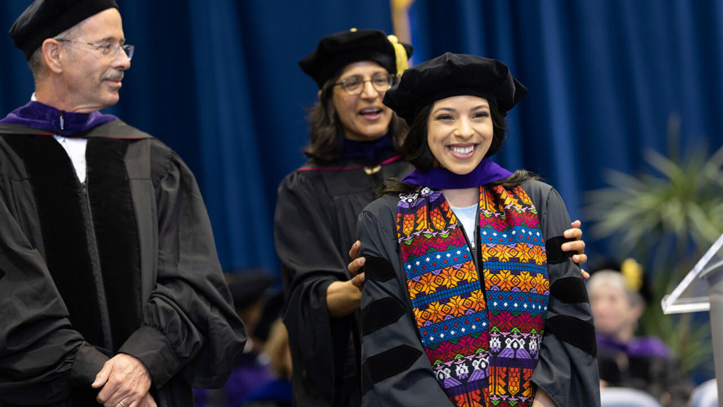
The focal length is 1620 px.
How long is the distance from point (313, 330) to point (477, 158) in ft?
4.34

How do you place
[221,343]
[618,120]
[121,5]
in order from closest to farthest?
[221,343], [121,5], [618,120]

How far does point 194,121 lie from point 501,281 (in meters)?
8.41

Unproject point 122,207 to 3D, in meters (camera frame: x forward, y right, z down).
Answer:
(5.63, -0.83, 0.01)

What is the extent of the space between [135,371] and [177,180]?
1040 mm

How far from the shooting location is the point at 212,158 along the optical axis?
492 inches

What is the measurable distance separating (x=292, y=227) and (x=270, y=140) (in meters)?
6.87

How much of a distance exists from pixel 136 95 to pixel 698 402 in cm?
634

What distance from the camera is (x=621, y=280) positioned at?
10789 mm

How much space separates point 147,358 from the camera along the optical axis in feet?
16.8

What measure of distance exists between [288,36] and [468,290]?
8.55m

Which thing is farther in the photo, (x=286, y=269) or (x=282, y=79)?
(x=282, y=79)

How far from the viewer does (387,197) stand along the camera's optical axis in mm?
5055

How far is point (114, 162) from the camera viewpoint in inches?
227

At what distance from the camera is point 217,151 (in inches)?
491

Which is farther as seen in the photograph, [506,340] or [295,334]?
[295,334]

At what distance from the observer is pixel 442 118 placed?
481 cm

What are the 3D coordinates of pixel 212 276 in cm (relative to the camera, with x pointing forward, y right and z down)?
(559, -51, 25)

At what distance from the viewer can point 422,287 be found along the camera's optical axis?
4668 mm

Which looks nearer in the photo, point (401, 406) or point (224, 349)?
point (401, 406)

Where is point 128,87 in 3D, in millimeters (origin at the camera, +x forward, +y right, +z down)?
(12539, -1800, -892)

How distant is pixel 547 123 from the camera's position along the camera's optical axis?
1403 centimetres

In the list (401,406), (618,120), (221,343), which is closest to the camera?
(401,406)
